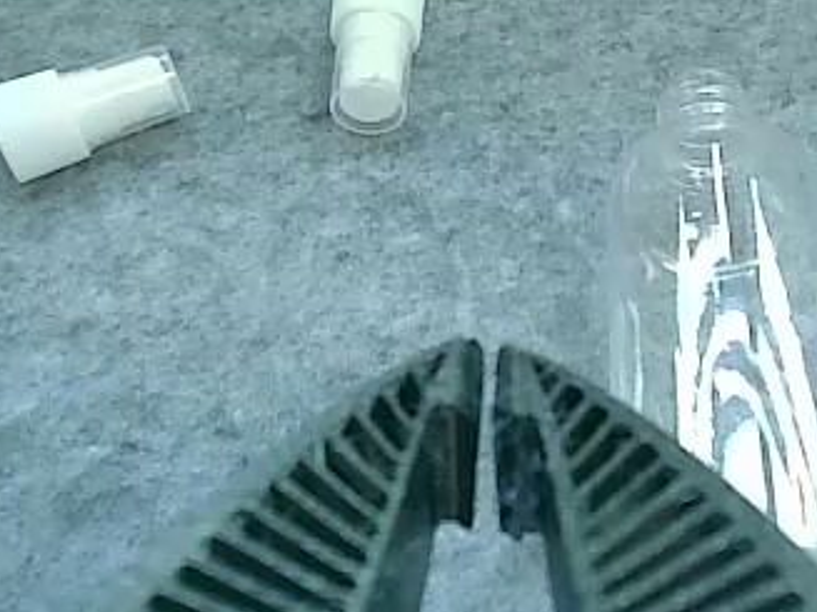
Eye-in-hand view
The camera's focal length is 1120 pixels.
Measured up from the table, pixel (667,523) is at 0.094 m.
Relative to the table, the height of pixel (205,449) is 0.000 m.
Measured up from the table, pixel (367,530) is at 0.098 m.
